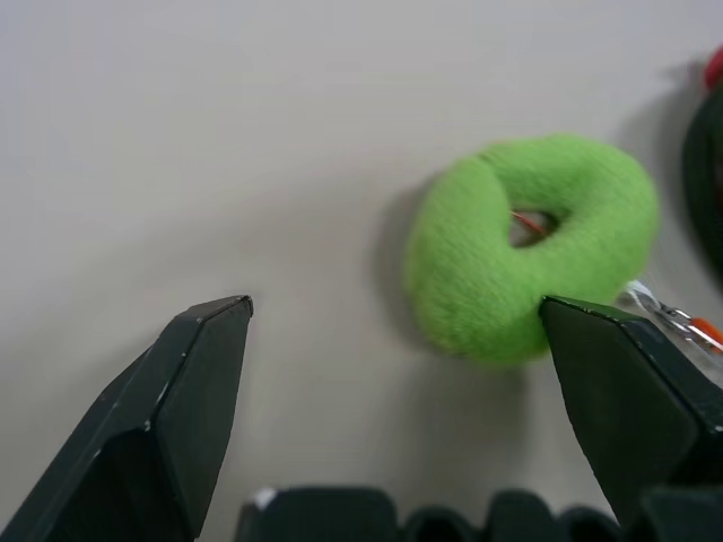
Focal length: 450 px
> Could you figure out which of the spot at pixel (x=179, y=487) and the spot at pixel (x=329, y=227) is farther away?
It would be the spot at pixel (x=329, y=227).
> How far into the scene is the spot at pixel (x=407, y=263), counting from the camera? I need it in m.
0.110 m or so.
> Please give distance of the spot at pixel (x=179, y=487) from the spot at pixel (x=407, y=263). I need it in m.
0.069 m or so.
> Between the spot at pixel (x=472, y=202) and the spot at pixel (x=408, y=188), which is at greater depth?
Looks like the spot at pixel (x=408, y=188).
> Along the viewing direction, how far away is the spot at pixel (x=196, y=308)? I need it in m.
Its depth is about 0.086 m.
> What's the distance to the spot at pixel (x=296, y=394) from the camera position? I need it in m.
Its depth is about 0.102 m.
